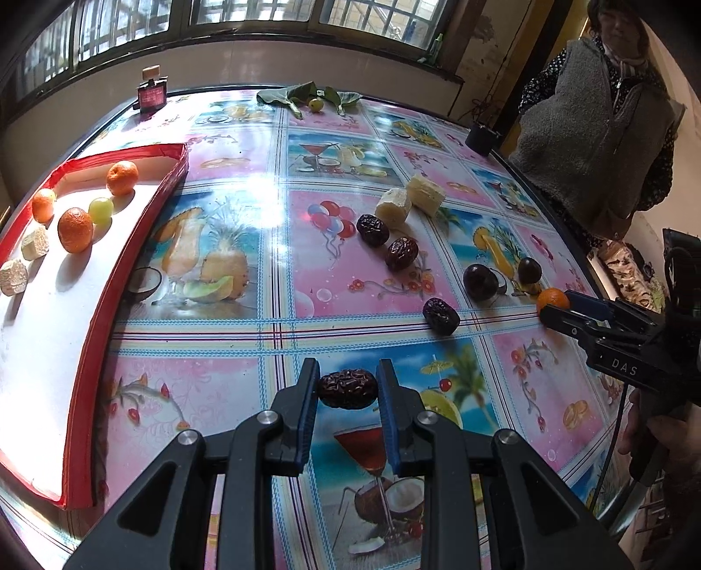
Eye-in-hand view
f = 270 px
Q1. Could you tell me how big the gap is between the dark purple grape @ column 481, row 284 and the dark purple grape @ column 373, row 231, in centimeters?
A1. 6.6

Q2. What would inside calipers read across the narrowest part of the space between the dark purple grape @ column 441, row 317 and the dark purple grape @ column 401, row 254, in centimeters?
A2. 3.2

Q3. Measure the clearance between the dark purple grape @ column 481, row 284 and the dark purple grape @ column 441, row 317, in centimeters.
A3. 4.1

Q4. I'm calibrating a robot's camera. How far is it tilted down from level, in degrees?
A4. 51

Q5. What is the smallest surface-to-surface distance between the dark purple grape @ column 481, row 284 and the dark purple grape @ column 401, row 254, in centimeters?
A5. 4.2

